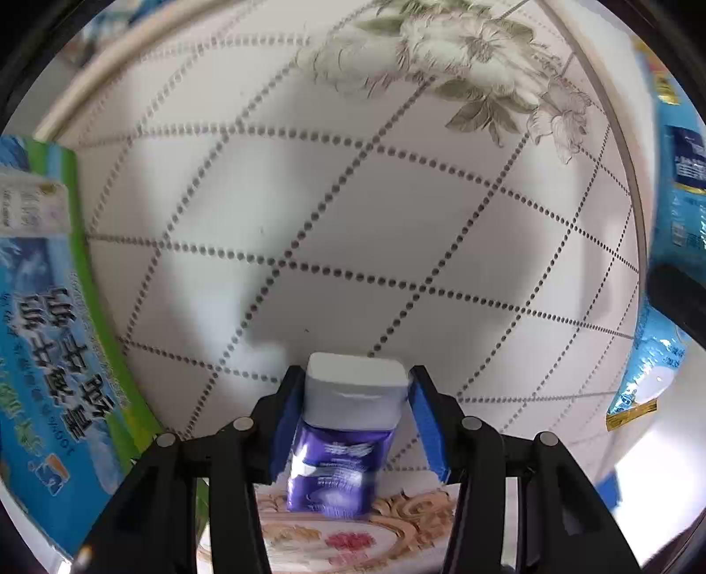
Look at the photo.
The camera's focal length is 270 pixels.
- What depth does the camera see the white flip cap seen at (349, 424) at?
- 3.8 inches
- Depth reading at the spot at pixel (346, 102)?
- 3.5 inches
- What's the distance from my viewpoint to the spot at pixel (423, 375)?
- 4.0 inches
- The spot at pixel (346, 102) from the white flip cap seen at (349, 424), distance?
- 5.1 inches
